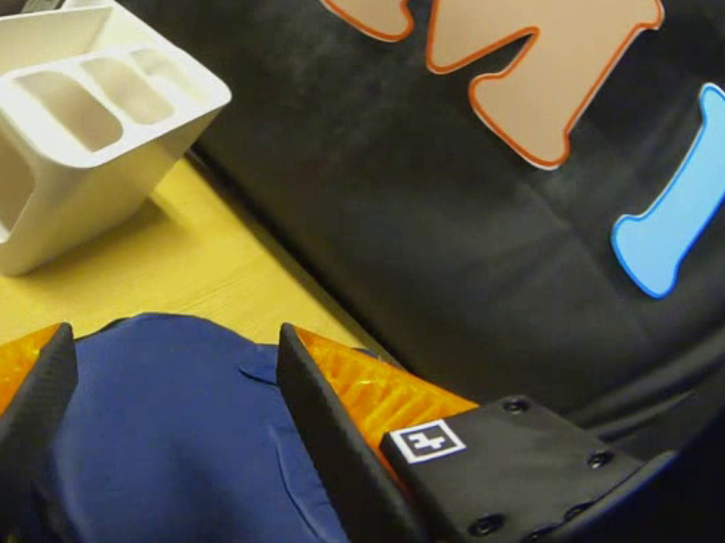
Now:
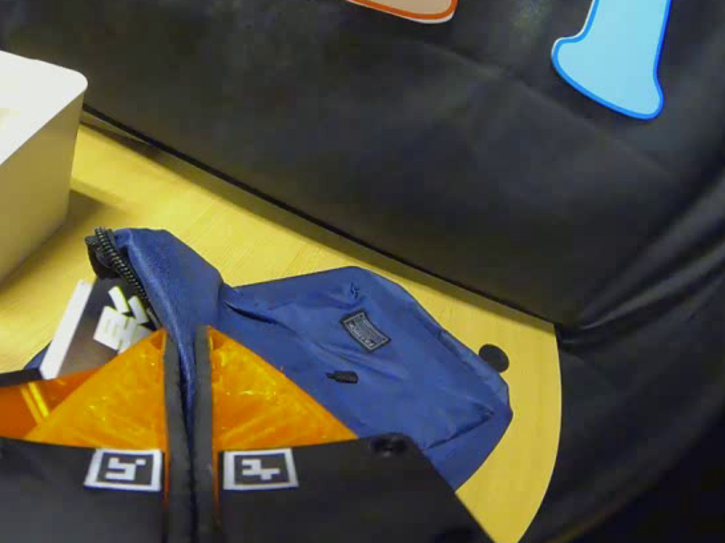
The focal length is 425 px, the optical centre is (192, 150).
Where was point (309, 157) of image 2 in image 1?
[371, 243]
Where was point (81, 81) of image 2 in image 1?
[226, 94]
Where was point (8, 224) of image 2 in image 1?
[91, 208]
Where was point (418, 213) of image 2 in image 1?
[438, 324]
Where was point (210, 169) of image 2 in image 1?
[268, 220]
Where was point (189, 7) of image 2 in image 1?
[339, 67]
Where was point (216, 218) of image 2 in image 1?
[259, 270]
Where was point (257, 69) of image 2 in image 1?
[370, 148]
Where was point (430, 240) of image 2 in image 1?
[434, 351]
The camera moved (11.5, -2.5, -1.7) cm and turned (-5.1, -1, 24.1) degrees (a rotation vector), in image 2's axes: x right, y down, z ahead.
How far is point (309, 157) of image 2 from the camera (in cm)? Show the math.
In image 1: (371, 243)
Lens distortion: too large to triangulate
Estimated depth ~ 50.3 cm
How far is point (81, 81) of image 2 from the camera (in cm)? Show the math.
In image 1: (226, 94)
Lens distortion: too large to triangulate
Estimated depth ~ 43.3 cm
